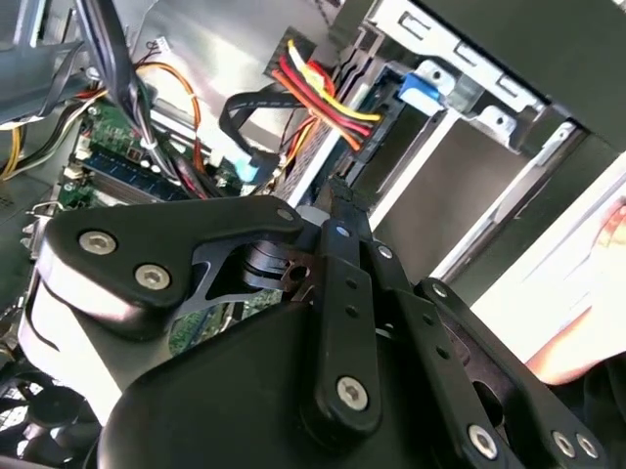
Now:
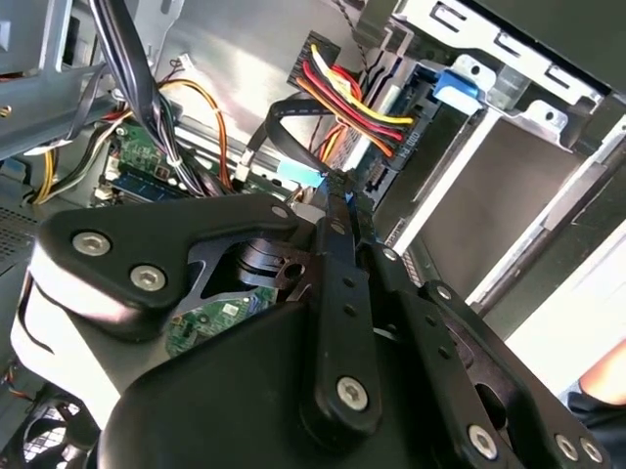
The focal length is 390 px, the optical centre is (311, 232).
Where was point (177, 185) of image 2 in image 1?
[150, 167]
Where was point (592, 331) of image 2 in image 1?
[537, 320]
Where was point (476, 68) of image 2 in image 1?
[437, 74]
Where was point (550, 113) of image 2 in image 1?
[500, 119]
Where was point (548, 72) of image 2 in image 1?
[499, 82]
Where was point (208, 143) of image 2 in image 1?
[182, 127]
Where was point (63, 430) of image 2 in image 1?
[24, 409]
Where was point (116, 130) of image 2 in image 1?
[88, 109]
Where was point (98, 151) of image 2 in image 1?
[68, 130]
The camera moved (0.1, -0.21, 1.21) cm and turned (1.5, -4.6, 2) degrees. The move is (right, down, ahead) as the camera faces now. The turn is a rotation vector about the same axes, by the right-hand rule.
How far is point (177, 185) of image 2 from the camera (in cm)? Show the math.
In image 1: (150, 167)
Lens distortion: small
Corrected for the turn = (150, 167) rotated by (-1.5, 4.6, -2) degrees = (184, 184)
Shift in x = 184 - 177 = 7 px, too small to triangulate
Depth by eye ~ 30.9 cm
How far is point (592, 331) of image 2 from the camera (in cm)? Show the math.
In image 1: (537, 320)
Lens distortion: small
Corrected for the turn = (537, 320) rotated by (-1.5, 4.6, -2) degrees = (586, 327)
Shift in x = 586 - 592 = -6 px, too small to triangulate
Depth by eye ~ 40.3 cm
